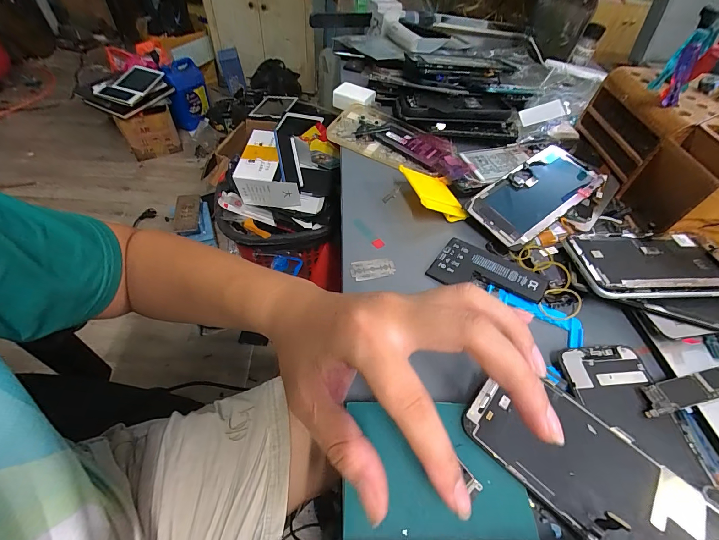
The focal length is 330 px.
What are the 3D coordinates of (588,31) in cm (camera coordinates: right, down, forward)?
(42.0, -43.6, 59.8)

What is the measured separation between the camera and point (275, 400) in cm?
42.1

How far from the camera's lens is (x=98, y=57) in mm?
2079

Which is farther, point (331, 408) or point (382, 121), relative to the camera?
point (382, 121)

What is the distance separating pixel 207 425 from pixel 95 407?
0.231m

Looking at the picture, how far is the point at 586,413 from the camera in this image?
22.2 centimetres

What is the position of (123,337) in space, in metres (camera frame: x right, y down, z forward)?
(-0.704, 0.200, 0.975)

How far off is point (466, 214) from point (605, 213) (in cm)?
15.6

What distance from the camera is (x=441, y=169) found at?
0.392 m

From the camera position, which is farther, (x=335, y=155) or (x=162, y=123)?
(x=162, y=123)

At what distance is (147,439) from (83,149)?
5.736ft

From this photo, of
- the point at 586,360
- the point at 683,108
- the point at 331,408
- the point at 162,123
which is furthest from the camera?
the point at 162,123

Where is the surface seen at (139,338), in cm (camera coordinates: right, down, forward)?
(-66.2, 20.6, 98.3)

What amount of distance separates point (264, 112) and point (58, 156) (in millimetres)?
957

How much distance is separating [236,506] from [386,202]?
38.3 centimetres

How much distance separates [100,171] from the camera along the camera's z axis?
4.636 ft

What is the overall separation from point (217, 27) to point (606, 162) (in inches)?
88.72

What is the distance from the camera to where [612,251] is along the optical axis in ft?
0.992

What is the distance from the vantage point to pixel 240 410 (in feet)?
1.360

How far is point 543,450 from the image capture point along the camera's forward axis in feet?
0.670

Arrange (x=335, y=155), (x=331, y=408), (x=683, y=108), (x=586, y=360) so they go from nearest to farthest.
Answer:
(x=331, y=408) → (x=586, y=360) → (x=683, y=108) → (x=335, y=155)

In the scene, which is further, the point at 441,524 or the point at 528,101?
the point at 528,101

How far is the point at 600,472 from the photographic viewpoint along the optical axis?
202 mm
